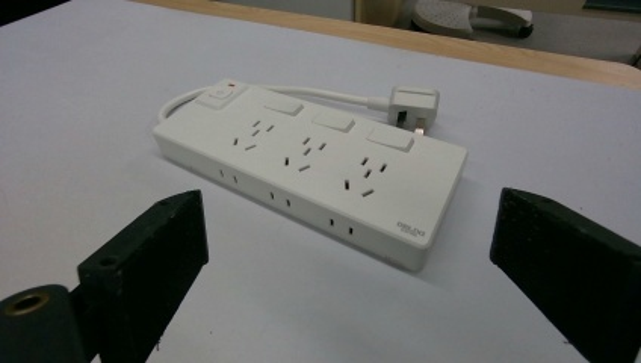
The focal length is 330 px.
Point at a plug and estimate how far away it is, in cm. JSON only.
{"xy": [413, 102], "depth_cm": 23.9}
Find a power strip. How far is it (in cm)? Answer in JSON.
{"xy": [353, 174], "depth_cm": 20.2}
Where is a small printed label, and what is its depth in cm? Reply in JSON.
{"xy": [408, 230], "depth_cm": 17.3}
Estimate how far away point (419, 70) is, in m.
0.329
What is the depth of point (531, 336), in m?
0.157
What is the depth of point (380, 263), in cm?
18.7
